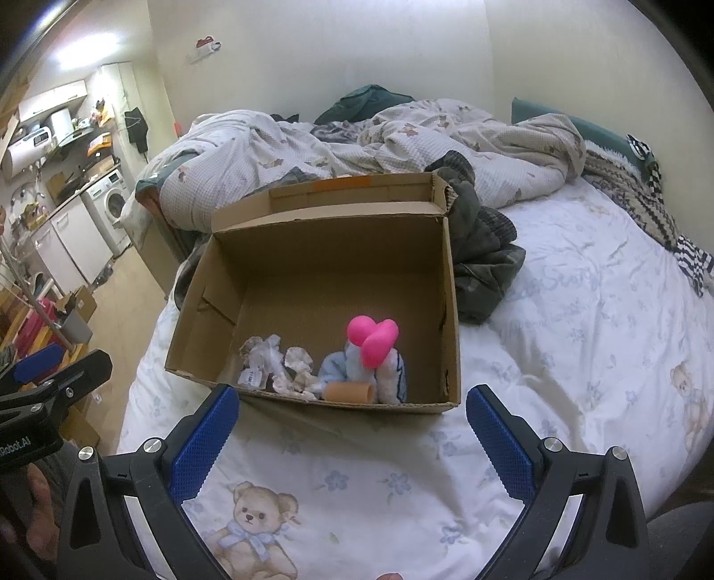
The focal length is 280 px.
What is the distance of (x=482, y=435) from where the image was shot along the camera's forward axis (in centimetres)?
8.8

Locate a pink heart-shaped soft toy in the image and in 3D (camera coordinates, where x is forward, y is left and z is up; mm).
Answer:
(373, 341), at (221, -15, -26)

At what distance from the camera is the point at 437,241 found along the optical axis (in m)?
0.290

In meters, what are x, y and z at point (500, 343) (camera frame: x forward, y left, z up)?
(0.313, -0.185, -0.043)

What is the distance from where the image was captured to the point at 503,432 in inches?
2.88

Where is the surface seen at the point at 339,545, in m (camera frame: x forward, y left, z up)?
(0.181, 0.014, -0.215)

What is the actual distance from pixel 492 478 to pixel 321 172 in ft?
1.920

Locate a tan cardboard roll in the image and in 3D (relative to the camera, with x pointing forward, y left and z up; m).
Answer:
(350, 393), at (0.249, 0.004, -0.078)

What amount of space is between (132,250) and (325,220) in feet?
9.133

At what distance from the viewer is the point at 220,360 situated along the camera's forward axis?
0.331 meters

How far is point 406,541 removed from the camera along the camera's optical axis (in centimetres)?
17.7

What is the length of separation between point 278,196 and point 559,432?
548 millimetres

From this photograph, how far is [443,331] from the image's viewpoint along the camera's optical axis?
270 millimetres

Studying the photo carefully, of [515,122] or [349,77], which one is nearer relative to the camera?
[515,122]

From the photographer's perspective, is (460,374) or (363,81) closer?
(460,374)

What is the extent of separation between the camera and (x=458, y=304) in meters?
0.330

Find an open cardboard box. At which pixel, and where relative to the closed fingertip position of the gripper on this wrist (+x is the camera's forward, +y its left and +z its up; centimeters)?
(321, 250), offset (20.3, 4.2, 10.9)

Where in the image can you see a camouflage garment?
[484, 263]

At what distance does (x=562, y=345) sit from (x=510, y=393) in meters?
0.104

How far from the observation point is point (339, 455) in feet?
0.812

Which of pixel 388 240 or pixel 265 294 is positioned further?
pixel 265 294
